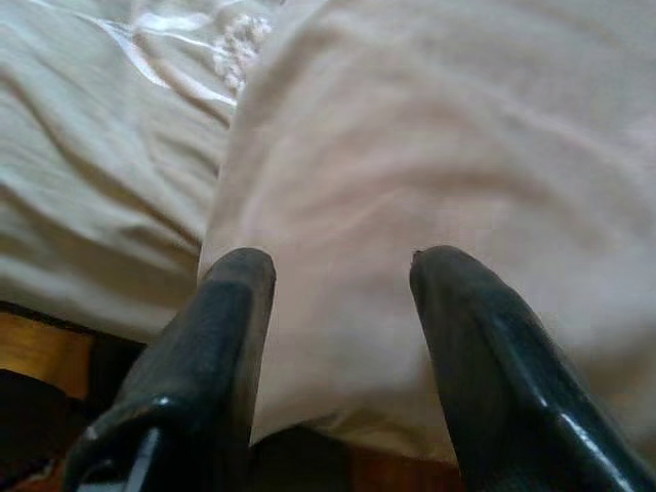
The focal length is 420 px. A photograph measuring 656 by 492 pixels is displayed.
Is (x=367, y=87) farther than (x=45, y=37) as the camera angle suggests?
No

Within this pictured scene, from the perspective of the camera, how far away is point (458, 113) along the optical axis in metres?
0.131

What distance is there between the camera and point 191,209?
22.8cm

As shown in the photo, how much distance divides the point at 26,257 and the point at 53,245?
0.072ft

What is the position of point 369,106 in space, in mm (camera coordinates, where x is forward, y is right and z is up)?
(145, 15, 47)

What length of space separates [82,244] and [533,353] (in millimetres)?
238

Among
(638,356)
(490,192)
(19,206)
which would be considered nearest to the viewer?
(638,356)

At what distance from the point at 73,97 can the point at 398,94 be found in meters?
0.202

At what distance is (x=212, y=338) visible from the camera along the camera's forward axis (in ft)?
0.198

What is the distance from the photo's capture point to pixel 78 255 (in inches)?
9.16

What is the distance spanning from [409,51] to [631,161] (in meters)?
0.077

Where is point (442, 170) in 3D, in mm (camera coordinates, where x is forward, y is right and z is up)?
(129, 36, 22)

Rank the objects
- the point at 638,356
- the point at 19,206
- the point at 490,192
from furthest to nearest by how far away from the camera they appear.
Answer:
the point at 19,206, the point at 490,192, the point at 638,356

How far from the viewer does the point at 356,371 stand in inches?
4.89

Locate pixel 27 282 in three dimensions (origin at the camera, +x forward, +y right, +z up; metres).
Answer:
(0.244, -0.177, -0.025)

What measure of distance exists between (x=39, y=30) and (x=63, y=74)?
0.033 m

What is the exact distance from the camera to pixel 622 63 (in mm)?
127

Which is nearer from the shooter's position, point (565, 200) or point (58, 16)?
point (565, 200)

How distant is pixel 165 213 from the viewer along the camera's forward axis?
9.02 inches

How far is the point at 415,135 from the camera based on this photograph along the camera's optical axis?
0.135 metres

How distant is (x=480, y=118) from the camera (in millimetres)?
128

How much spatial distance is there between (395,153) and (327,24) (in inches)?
2.51
